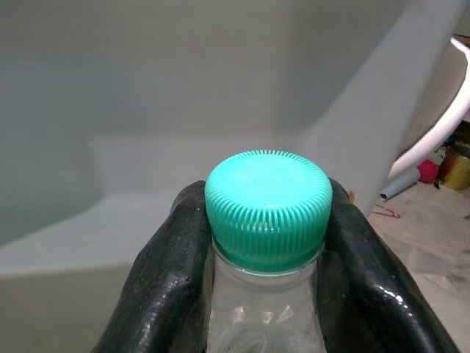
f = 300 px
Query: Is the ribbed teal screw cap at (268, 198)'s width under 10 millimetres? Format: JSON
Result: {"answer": false}
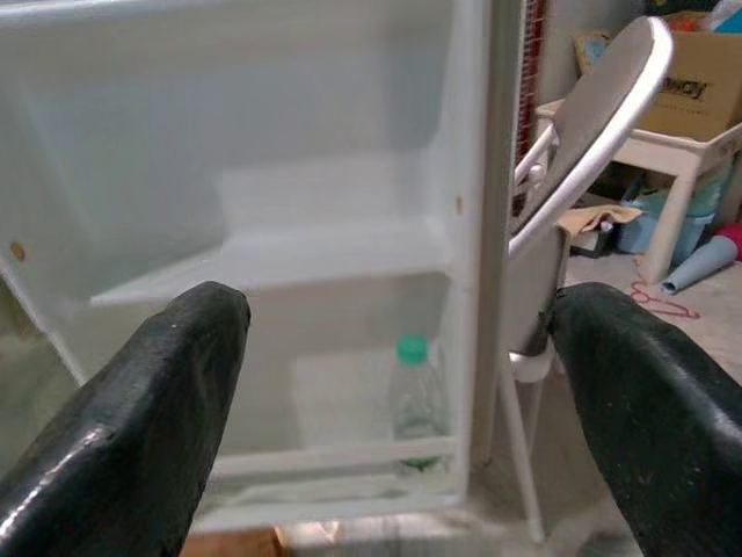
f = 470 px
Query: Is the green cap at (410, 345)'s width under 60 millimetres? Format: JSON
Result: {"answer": true}
